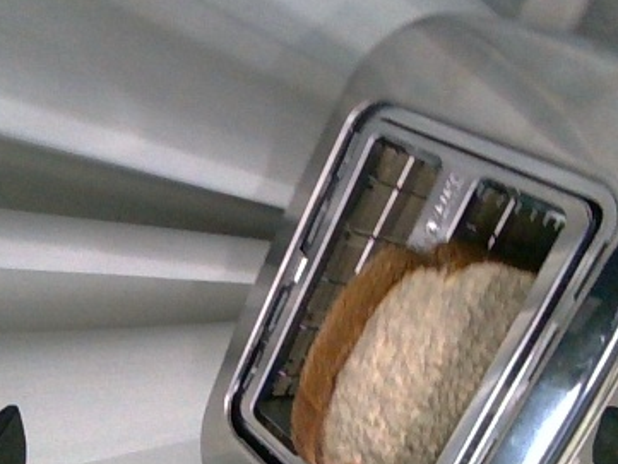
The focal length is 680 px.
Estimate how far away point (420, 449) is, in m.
0.26
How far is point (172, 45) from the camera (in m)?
0.35
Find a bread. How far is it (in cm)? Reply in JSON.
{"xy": [411, 336], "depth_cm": 24.4}
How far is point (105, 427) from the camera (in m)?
0.42
